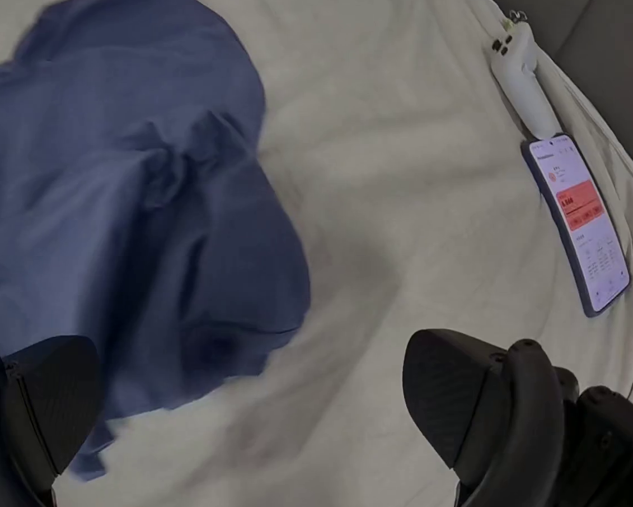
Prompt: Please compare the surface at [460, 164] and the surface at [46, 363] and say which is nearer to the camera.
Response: surface at [46, 363]

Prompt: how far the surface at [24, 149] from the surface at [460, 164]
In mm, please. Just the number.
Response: 332

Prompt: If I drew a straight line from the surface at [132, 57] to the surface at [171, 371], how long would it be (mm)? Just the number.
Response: 236

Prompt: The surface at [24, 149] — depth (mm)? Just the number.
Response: 158

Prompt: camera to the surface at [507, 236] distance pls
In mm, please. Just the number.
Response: 210

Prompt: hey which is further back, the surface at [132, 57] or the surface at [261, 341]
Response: surface at [132, 57]

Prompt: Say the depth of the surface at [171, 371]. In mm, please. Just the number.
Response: 139

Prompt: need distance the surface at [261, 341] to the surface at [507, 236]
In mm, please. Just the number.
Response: 182

